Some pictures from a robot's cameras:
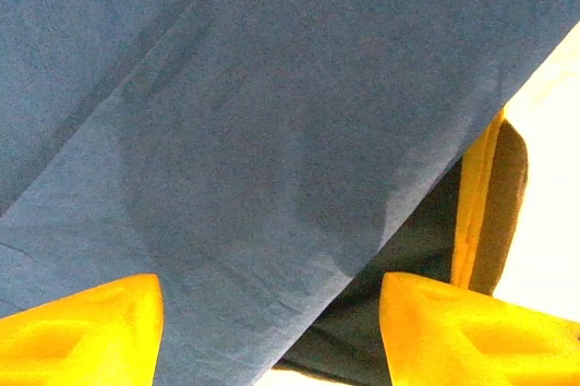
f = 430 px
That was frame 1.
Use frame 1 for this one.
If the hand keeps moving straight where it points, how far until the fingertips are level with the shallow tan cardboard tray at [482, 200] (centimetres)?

0.6 cm

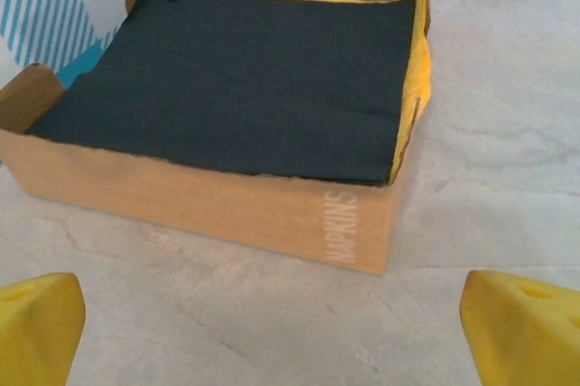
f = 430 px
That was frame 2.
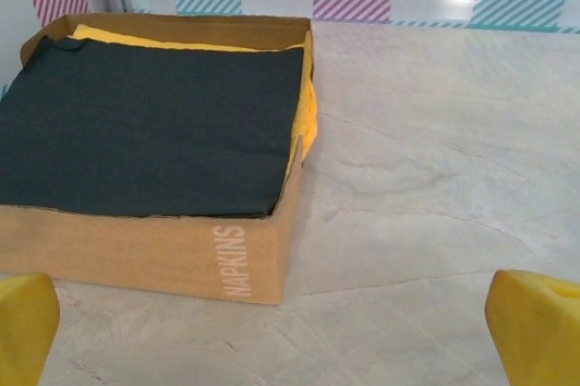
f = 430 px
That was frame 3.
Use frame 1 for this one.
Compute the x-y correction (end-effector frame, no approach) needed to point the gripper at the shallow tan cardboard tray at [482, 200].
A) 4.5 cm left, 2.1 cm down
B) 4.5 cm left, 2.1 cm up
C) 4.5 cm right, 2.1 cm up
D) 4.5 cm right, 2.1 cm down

C

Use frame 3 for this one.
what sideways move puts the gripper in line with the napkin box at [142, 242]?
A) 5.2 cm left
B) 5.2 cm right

A

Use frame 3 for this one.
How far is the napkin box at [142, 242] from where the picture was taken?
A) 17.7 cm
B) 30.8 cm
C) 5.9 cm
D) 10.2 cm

A

